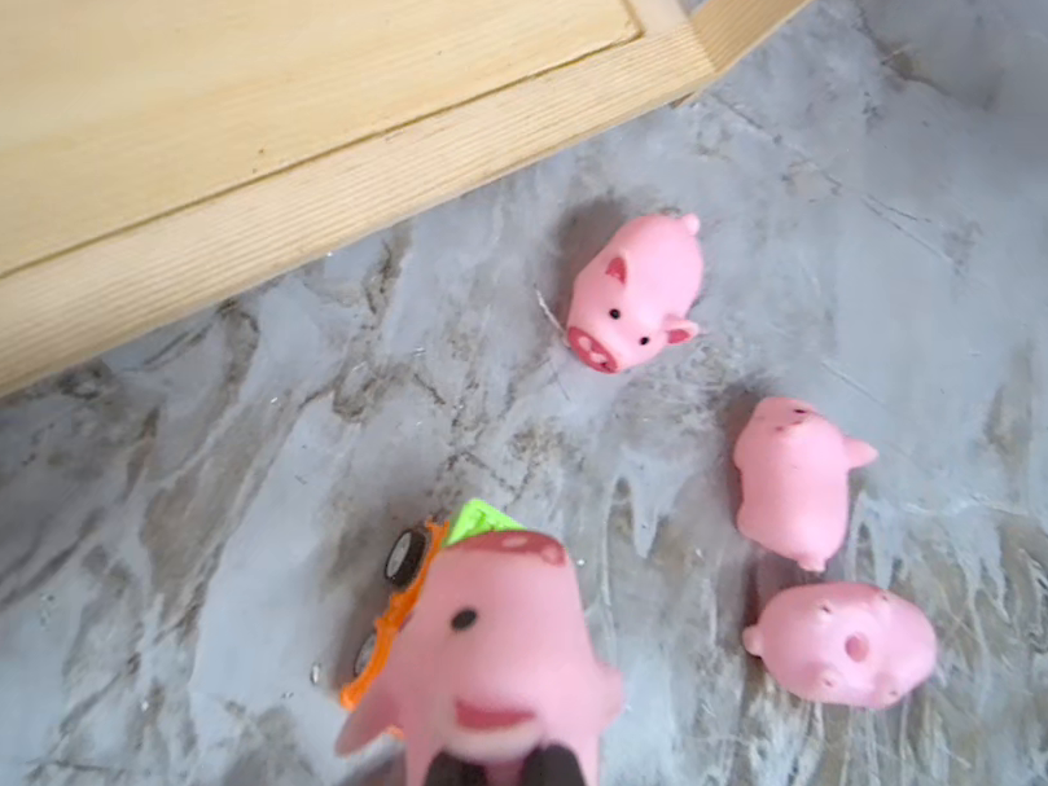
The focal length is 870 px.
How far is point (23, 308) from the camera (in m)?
0.172
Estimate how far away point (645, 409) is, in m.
0.261
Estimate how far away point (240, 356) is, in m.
0.211
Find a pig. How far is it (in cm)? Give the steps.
Location: (634, 291)
Opposite edges: (631, 368), (637, 218)
Size in pixels = sqrt((637 - 631)^2 + (368 - 218)^2) = 150 px
Real size ≈ 4.0 cm
Distance from the camera = focal length * real size / size in pixels = 870 * 4.0 / 150 = 23.2 cm
